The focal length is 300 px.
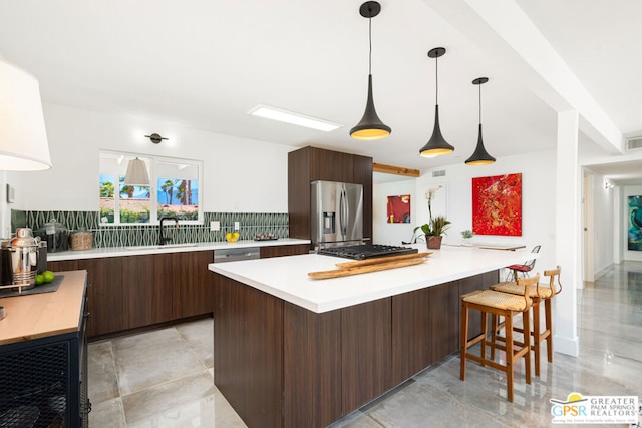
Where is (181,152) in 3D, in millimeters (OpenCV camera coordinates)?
(-1949, -852, 4152)

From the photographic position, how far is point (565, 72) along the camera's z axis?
99.2 inches

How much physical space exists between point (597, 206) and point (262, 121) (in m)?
7.50

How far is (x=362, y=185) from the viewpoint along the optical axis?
556 centimetres

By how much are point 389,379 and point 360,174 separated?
4.02 m

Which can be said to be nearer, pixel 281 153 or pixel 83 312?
pixel 83 312

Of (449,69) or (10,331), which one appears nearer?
(10,331)

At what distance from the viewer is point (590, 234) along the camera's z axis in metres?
6.01

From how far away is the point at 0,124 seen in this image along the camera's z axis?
91 cm

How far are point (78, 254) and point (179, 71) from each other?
2.02 meters

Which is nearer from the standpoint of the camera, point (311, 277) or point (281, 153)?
point (311, 277)

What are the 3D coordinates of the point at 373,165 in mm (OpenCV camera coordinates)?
(1168, -1068, 6613)

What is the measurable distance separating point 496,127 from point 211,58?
149 inches

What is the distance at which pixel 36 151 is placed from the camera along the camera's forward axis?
1000mm

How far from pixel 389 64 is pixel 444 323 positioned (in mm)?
2217

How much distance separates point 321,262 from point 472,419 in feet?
4.53

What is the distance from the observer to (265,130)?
14.1ft

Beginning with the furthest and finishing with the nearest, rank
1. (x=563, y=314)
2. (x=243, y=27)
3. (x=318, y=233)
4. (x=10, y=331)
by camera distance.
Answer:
1. (x=318, y=233)
2. (x=563, y=314)
3. (x=243, y=27)
4. (x=10, y=331)

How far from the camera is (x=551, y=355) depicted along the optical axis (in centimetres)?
264

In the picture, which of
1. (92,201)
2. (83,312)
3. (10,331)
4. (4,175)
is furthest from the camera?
(92,201)

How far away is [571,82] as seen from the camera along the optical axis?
8.71 feet

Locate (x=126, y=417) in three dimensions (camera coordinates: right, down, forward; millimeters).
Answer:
(-1253, 1315, 1925)

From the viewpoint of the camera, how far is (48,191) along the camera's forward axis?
10.7 feet
